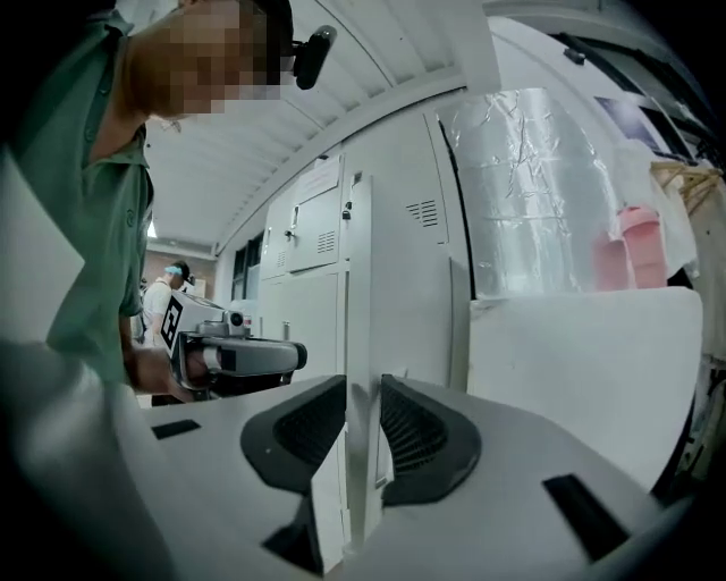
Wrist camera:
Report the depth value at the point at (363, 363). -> 10.9 cm.
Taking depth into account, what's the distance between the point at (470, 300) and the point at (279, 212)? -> 85.7 cm.
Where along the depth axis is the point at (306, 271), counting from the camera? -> 54.6 cm.
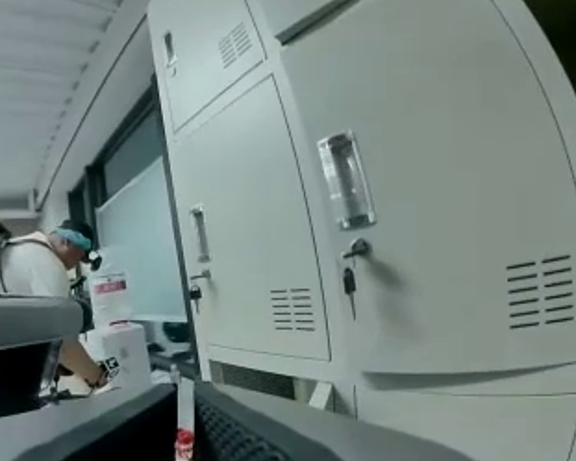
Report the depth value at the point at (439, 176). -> 28.6 cm.
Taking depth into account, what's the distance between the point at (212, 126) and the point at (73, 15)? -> 186.7 cm.
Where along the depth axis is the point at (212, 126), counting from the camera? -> 47.7 cm.
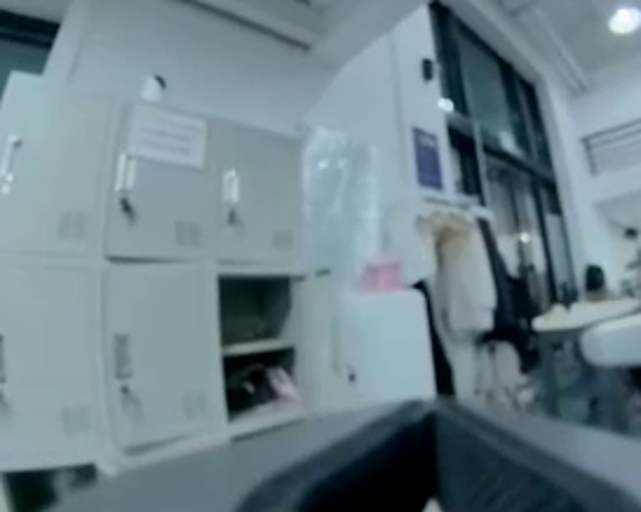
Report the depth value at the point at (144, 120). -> 94.2 cm.
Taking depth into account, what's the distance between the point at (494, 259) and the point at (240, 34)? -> 187.6 cm.
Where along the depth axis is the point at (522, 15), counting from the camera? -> 375.9 cm.
